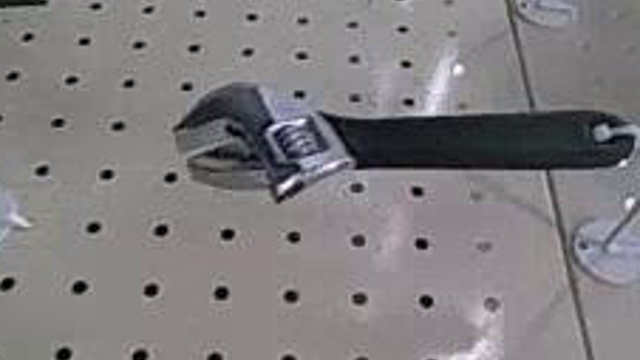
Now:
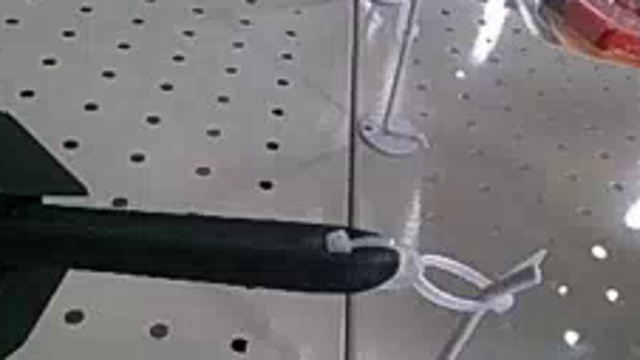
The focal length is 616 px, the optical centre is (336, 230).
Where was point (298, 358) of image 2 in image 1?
[519, 201]
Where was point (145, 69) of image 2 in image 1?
out of view
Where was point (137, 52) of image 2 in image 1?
out of view
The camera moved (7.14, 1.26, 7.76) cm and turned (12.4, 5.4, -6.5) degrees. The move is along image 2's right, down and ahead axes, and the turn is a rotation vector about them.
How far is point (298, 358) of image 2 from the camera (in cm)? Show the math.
Match in image 1: (519, 201)
Lens distortion: small
Without the rotation = (519, 201) rotated by (-12.4, -5.4, 6.5) degrees = (454, 352)
Parallax in x = 454 − 298 = 156 px
Pixels from centre = 454 − 336 = 118 px
Depth = (focal length × move right − pixels from centre × move ahead) / parallax = (616 × 7.14 − 118 × 7.76) / 156 = (4398.24 − 915.68) / 156 = 3482.56 / 156 = 22.3 cm
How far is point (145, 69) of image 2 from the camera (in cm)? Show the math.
Match in image 1: out of view, so can't triangulate
Estimated depth ≈ 31.8 cm
